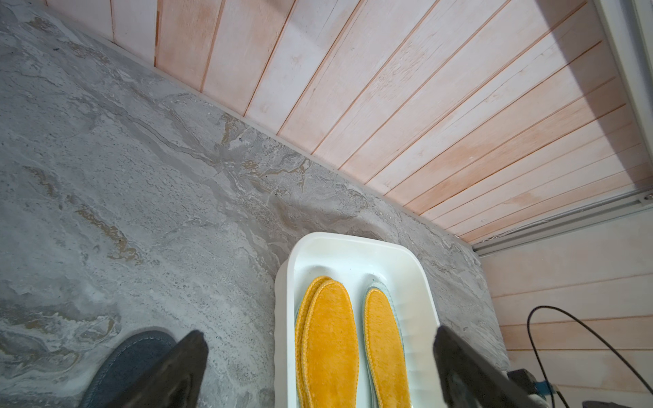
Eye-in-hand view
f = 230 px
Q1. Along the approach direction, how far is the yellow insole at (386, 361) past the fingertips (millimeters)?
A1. ~129 mm

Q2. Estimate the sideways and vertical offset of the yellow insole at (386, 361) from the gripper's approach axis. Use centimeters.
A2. right by 9.0 cm; down by 22.8 cm

